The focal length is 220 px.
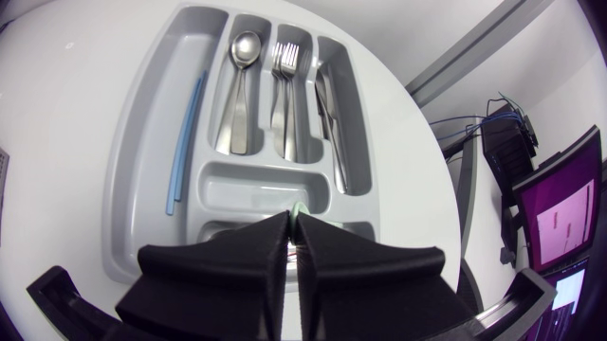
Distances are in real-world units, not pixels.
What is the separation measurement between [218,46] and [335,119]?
0.625ft

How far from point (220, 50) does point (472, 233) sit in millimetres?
653

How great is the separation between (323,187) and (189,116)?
0.564 feet

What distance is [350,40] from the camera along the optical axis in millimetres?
457

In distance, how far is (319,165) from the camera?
0.721 feet

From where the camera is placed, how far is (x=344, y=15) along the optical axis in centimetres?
50.5

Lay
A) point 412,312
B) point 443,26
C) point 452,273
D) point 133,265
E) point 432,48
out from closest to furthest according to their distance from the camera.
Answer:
point 412,312
point 133,265
point 452,273
point 443,26
point 432,48

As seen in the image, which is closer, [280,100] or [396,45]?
[280,100]

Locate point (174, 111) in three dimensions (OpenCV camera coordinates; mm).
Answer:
(-144, -58, 225)

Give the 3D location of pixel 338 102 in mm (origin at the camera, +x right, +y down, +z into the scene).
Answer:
(67, -88, 323)

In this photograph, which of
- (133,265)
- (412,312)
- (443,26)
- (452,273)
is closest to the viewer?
(412,312)

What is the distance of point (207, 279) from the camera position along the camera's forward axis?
39mm

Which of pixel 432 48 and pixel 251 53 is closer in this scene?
pixel 251 53

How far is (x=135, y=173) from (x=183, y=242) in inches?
3.45

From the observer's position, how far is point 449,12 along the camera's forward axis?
423 millimetres

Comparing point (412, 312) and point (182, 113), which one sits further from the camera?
point (182, 113)

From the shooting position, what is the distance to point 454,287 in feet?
0.970

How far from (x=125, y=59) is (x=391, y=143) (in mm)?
457

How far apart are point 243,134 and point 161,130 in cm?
9.8

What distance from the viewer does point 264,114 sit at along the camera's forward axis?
0.801 feet

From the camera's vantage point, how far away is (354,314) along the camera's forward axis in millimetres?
35

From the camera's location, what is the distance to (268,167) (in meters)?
0.200

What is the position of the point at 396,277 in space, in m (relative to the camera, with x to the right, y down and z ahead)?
(0.023, 0.027, 0.040)
